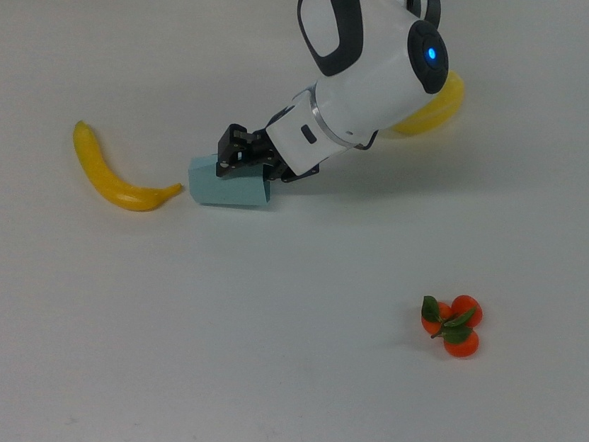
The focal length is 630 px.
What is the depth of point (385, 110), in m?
0.644
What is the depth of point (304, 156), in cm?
68.2
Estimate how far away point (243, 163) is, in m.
0.804
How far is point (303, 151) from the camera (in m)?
0.682
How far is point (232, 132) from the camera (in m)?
0.768
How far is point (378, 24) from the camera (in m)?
0.625
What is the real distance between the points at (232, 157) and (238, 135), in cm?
5.6
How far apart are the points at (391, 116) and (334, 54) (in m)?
0.086
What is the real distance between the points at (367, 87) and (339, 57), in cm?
4.4
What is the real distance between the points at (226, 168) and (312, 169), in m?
0.113
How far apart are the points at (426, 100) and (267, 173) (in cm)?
29.7
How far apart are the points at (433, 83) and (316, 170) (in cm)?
25.5
